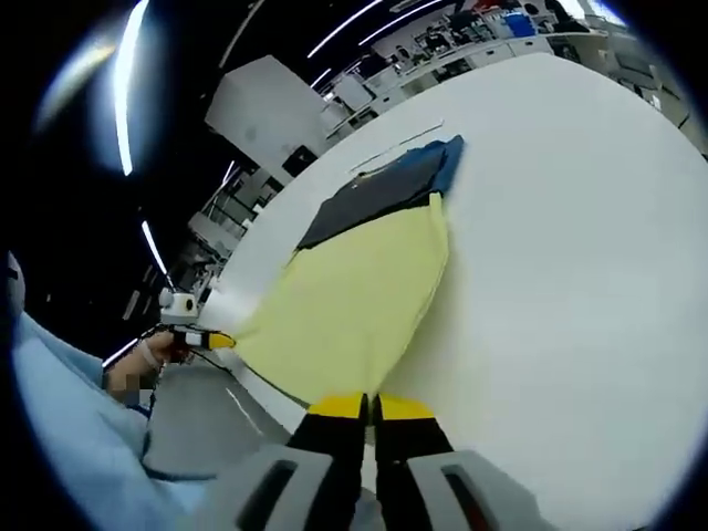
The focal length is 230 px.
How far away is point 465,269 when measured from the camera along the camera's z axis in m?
0.180

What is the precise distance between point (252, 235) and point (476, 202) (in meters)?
1.360

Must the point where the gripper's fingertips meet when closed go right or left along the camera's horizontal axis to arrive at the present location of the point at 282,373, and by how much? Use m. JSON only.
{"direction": "left", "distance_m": 0.103}

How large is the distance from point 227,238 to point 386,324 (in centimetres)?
598.4

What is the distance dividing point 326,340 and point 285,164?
2956mm

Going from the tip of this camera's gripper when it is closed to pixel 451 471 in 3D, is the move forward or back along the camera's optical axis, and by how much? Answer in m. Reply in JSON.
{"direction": "back", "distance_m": 0.079}

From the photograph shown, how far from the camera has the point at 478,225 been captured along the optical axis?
0.636ft

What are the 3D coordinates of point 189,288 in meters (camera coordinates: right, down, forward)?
(-4.290, 0.154, 4.477)

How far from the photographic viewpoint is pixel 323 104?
2.608 m

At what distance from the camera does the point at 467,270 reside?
178 millimetres

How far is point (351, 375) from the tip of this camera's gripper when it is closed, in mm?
47

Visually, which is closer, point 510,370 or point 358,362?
point 510,370

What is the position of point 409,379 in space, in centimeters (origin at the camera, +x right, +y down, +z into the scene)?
(3.2, 7.2, 15.9)

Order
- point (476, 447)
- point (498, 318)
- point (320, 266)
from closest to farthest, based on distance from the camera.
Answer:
point (476, 447)
point (498, 318)
point (320, 266)

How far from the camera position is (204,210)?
4562 mm

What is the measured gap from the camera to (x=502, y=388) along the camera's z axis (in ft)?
0.367

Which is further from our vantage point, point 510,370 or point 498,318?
point 498,318

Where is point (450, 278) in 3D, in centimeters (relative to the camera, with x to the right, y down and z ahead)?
(7.0, -0.3, 18.3)

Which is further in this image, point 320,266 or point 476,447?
point 320,266

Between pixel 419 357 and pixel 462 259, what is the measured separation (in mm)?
90

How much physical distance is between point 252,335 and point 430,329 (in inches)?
11.46

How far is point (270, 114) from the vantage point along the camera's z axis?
2.210m

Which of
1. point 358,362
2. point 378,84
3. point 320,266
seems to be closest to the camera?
point 358,362

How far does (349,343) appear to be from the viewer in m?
0.192

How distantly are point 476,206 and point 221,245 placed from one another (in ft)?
19.594

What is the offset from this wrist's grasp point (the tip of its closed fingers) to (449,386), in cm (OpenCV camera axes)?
(4.4, 1.4, 0.9)

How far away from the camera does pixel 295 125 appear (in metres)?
2.356
